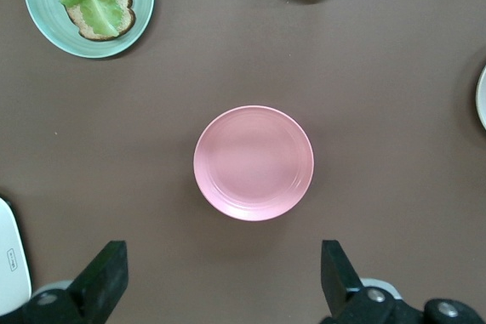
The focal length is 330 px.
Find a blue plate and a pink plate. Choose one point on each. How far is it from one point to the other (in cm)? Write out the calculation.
Blue plate: at (48, 13), depth ≈ 51.6 cm
Pink plate: at (254, 154), depth ≈ 56.3 cm
Difference across the image ≈ 39.7 cm
Depth difference = 56.3 - 51.6 = 4.7 cm
Straight-line distance = sqrt(difference across the image^2 + depth difference^2) = sqrt(39.7^2 + 4.7^2) = 40.0 cm
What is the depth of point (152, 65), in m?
0.540
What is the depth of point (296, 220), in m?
0.584
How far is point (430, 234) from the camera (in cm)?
58.4
